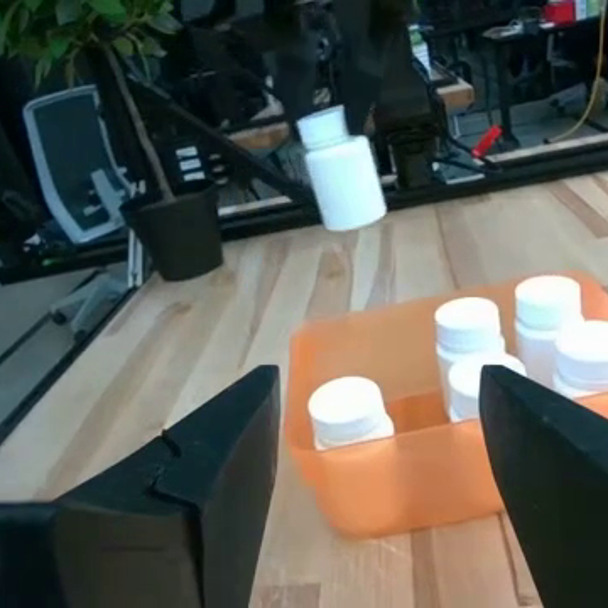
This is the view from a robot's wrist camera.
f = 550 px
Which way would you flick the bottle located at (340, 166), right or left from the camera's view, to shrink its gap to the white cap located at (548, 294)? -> right
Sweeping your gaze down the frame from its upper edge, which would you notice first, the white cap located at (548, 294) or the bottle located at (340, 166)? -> the bottle
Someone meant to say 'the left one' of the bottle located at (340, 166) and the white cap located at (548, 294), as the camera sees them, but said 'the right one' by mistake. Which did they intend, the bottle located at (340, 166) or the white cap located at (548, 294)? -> the bottle
